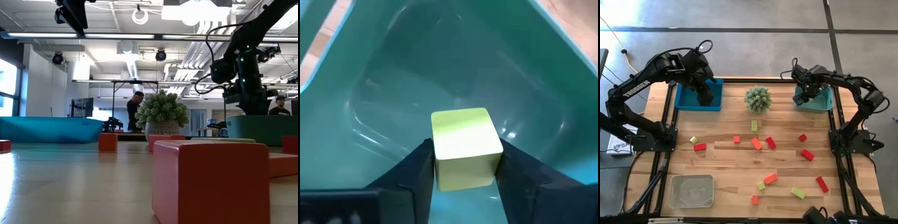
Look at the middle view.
Looking through the wrist camera, the vertical separation between the gripper's forward line and the yellow-green cube seen at (466,146) is 0.013 meters up.
